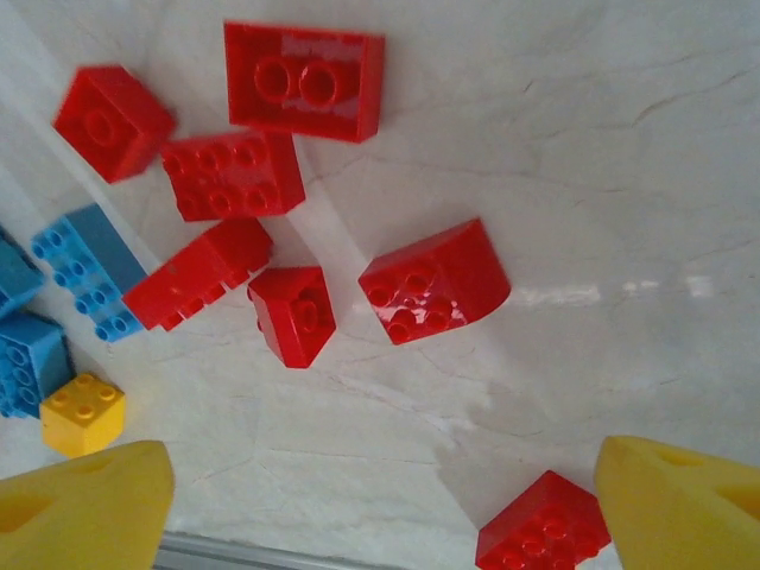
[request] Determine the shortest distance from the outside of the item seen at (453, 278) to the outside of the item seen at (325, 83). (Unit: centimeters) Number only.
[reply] 4
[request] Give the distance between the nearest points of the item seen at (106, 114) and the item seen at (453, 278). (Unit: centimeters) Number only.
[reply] 9
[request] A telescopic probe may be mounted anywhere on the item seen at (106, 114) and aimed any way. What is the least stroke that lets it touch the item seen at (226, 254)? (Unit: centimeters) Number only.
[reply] 4
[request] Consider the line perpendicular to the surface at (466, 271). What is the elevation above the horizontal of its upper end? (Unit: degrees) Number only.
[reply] 43
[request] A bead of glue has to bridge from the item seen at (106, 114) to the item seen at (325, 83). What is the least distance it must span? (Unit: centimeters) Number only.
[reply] 4
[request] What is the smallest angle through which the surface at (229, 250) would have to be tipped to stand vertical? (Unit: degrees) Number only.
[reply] 7
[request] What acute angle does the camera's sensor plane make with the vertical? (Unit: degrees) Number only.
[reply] 58
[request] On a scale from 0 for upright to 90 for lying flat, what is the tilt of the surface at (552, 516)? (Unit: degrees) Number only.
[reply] 76
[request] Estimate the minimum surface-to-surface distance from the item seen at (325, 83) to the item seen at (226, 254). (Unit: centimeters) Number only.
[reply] 4
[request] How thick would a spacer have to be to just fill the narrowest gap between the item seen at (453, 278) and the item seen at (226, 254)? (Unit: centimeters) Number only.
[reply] 5
